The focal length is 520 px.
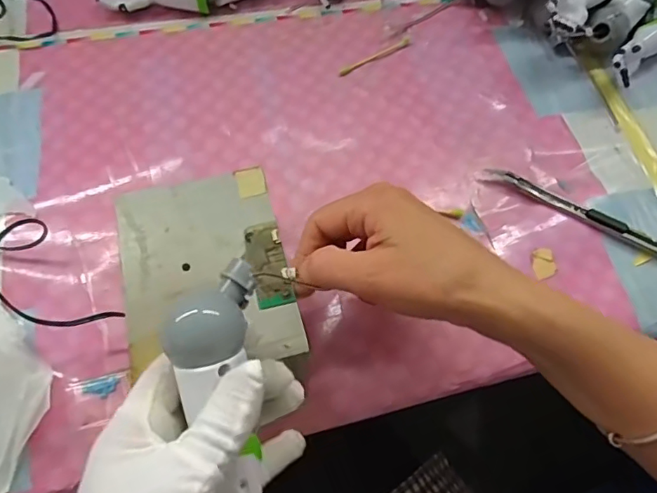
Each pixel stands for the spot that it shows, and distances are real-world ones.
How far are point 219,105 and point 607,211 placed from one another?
0.30 metres

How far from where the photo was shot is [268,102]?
1.377ft

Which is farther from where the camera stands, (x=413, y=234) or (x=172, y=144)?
(x=172, y=144)

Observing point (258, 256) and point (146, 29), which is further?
point (146, 29)

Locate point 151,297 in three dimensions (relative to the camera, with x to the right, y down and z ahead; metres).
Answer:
(-0.097, 0.028, 0.289)

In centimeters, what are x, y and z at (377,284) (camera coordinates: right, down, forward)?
(2.4, 1.8, 25.4)

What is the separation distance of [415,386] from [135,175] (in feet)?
0.81

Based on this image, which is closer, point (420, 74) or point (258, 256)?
point (258, 256)

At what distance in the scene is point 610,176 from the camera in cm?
40.2

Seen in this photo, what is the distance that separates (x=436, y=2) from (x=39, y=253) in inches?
15.77

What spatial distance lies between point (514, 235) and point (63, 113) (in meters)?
0.36

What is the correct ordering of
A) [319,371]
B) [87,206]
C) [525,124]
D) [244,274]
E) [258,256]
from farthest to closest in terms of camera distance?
[525,124] > [87,206] > [319,371] > [258,256] > [244,274]

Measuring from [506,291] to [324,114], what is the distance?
22.6cm

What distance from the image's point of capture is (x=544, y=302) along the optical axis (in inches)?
10.14

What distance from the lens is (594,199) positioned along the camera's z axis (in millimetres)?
390

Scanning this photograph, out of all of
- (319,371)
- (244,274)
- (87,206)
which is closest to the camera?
(244,274)

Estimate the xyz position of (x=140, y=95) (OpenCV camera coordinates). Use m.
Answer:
(-0.150, -0.121, 0.421)

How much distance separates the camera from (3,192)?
1.231ft

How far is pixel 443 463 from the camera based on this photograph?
0.46 metres

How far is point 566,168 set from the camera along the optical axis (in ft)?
1.33

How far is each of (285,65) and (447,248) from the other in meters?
0.26

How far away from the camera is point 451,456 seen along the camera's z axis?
3.611 feet

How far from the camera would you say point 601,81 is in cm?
44.7
